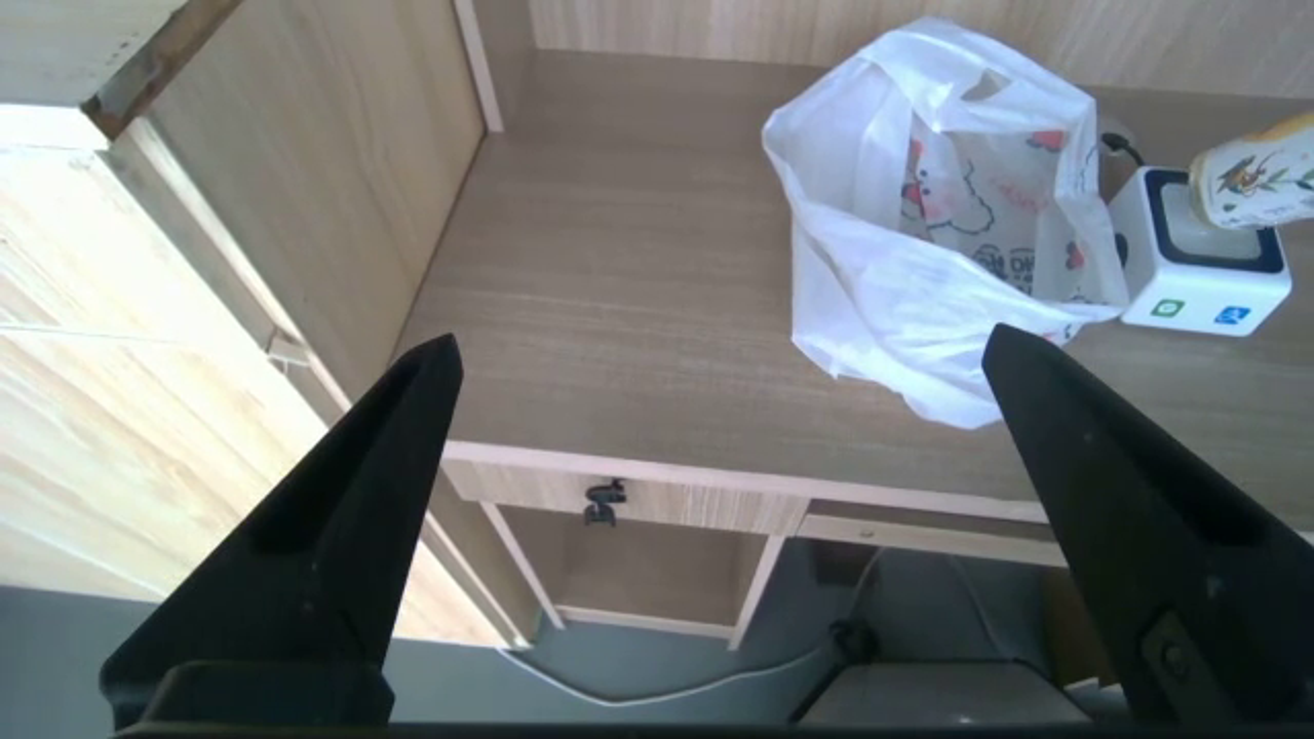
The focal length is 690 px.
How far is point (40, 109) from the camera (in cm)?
24.0
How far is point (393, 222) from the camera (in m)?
0.473
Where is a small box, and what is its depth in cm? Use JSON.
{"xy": [1206, 274], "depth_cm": 46.4}
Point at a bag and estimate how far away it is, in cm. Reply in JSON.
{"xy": [933, 150], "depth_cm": 59.0}
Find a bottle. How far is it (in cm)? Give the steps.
Position in the image: (1253, 175)
Edge pixels: (1247, 136), (1268, 224)
Span in pixels = sqrt((1268 - 1247)**2 + (224 - 136)**2) = 90 px
Actual span ~ 5.7 cm
Distance = focal length * actual span / span in pixels = 690 * 5.7 / 90 = 43.7 cm
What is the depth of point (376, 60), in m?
0.426
